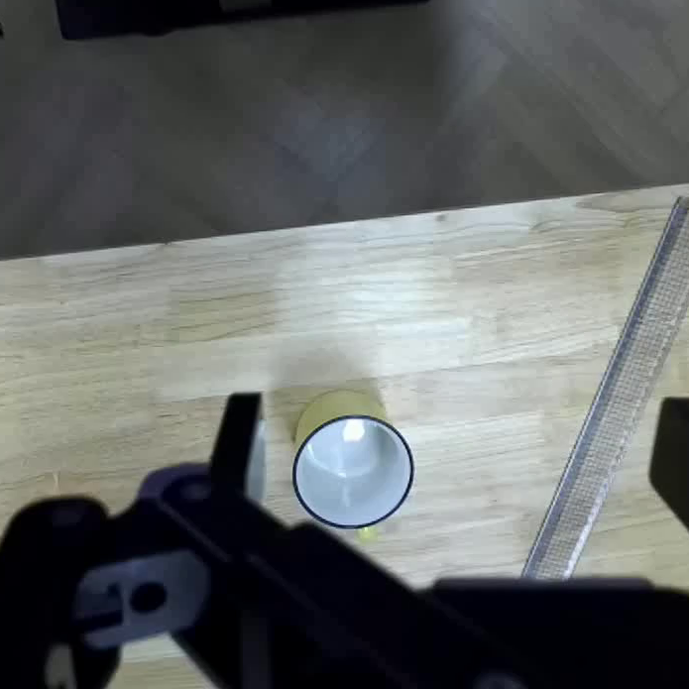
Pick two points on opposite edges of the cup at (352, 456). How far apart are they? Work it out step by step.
True size ~ 11.3 cm
Edge pixels: (352, 392), (352, 527)
Size in the image = 527 - 392 = 135 px
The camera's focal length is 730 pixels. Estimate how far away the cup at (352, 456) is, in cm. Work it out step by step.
Distance = focal length * true size / size in the image = 730 * 11.3 / 135 = 61.1 cm
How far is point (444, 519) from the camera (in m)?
0.682
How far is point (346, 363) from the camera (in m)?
0.638
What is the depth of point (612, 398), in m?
0.662
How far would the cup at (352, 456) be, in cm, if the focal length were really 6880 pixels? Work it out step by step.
Distance = focal length * true size / size in the image = 6880 * 11.3 / 135 = 575.9 cm
